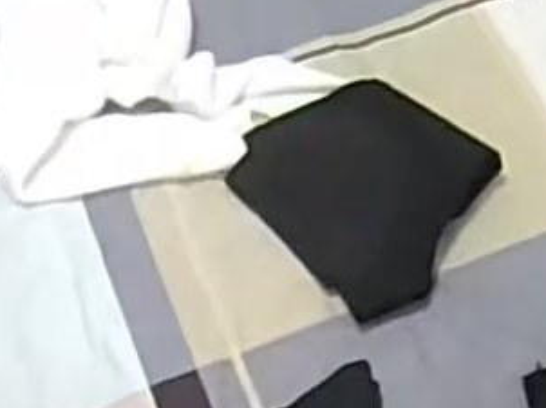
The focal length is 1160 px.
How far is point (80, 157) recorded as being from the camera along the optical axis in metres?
1.196

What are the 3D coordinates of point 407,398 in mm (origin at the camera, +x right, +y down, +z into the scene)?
(122, 177, 1041)

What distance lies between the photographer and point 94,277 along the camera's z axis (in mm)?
1139

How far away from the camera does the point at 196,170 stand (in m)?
1.186

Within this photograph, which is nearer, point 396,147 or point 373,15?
point 396,147

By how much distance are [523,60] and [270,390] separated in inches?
17.73

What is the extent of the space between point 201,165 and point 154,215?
0.072m

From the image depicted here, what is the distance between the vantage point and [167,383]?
1.077 meters

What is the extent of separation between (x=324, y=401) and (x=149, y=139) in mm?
337

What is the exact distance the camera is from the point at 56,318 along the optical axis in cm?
112.2

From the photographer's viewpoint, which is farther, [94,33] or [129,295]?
[94,33]

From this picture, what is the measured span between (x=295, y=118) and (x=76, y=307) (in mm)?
295

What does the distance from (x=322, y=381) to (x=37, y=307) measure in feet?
0.946

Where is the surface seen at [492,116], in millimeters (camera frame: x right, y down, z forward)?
(226, -90, 1190)

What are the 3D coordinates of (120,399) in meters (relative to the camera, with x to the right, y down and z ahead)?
(-0.140, 0.181, 1.065)

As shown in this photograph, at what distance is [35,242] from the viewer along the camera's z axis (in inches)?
45.82

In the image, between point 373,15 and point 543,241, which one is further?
point 373,15

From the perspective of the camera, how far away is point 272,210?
116.3 centimetres

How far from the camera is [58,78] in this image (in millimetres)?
1227

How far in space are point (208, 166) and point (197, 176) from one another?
0.050 feet

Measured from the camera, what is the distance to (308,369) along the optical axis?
107.3 centimetres
